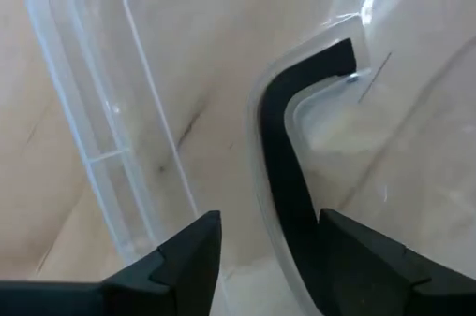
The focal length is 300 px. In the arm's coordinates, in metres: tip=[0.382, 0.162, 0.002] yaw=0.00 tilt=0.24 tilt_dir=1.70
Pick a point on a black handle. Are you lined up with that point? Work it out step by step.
Black handle: pixel (284, 168)
Going straight down, the gripper lands at: (266, 219)
Gap right in the image ≈ 0.007 m
Gap up in the image ≈ 0.020 m
Image right, in the arm's axes = (cos(yaw), sin(yaw)) = (cos(0.00), sin(0.00)) = (1.000, 0.000)
Image up, in the arm's axes = (-sin(yaw), cos(yaw)) = (0.000, 1.000)
Move = gap right × image right + gap up × image up = 0.007 × (1.000, 0.000) + 0.020 × (0.000, 1.000) = (0.007, 0.020) m
Goal = tip + move = (0.382, 0.162) + (0.007, 0.020) = (0.389, 0.182) m
Length of the move = √(0.007² + 0.020²) = 0.021 m
Lined up (within 0.02 m)? 0.021 ≥ 0.02, so no
